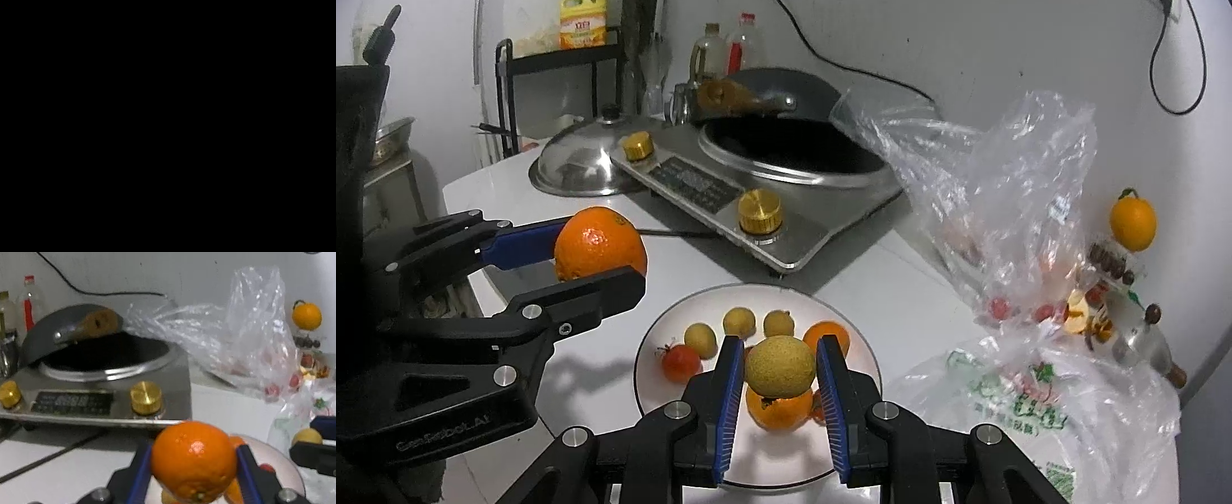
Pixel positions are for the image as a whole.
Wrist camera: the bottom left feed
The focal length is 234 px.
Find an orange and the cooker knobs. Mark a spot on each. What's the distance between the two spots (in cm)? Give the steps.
Orange: pixel (193, 462), depth ≈ 9.8 cm
Cooker knobs: pixel (146, 391), depth ≈ 27.6 cm
Offset across the image ≈ 6.4 cm
Depth offset = 27.6 - 9.8 = 17.8 cm
Straight-line distance = √(offset across the image² + depth offset²) = √(6.4² + 17.8²) = 18.9 cm
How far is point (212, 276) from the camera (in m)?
0.653
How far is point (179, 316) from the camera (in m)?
0.539
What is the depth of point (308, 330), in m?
0.648
